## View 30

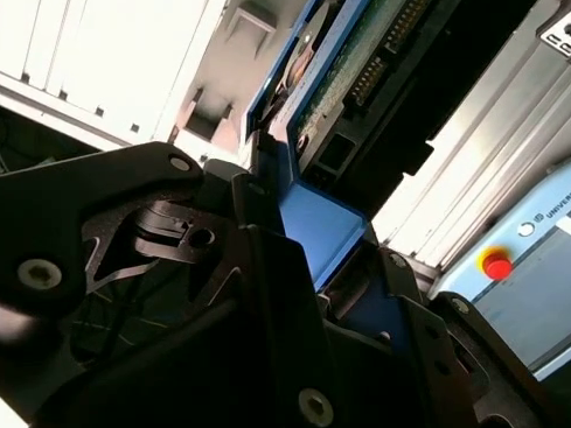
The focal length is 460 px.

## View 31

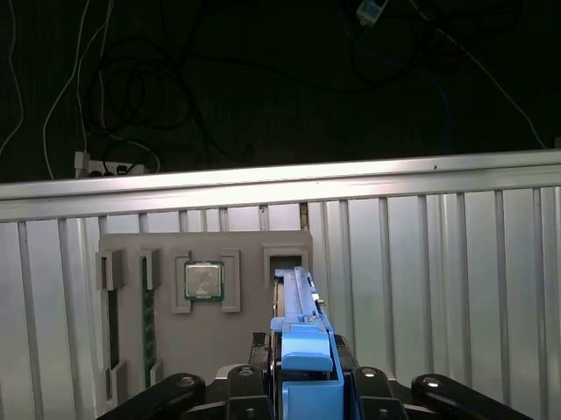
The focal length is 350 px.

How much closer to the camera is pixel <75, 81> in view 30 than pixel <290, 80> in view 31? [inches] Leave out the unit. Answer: 27.6
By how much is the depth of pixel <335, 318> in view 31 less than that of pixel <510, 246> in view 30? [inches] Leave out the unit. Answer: 7.0
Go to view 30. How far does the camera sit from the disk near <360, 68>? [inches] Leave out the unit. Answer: 4.9
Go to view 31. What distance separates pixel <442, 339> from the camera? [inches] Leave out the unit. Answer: 13.9
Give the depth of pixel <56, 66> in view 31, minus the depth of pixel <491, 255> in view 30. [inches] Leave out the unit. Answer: 25.0
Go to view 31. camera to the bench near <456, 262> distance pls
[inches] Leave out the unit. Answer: 13.8
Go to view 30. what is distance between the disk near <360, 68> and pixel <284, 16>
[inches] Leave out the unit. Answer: 13.3
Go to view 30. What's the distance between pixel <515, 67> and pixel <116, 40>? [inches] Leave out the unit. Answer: 15.6
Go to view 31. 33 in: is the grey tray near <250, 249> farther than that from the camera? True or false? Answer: False.
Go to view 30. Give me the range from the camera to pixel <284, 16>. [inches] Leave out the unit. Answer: 17.0
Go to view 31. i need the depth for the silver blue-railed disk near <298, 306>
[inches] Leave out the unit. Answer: 6.7
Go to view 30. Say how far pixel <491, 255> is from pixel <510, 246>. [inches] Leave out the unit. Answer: 0.9
